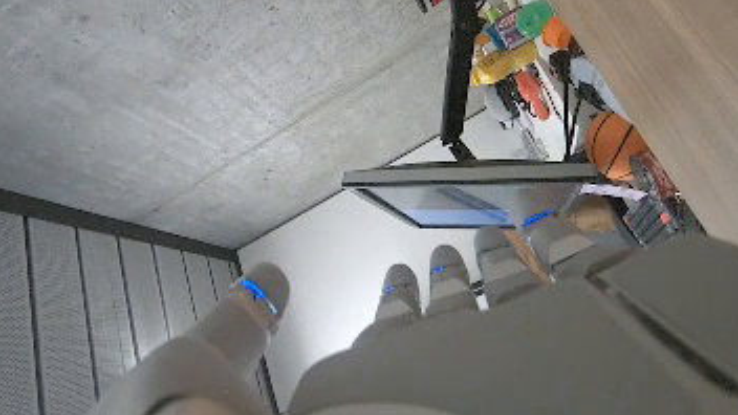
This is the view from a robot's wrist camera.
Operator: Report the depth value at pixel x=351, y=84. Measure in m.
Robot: 1.79
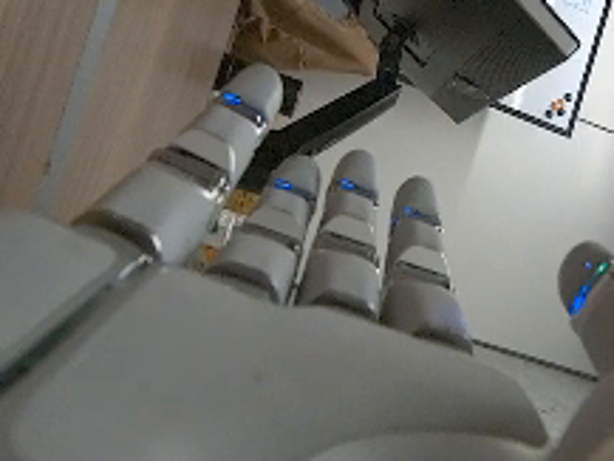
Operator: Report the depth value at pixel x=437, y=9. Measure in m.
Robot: 0.85
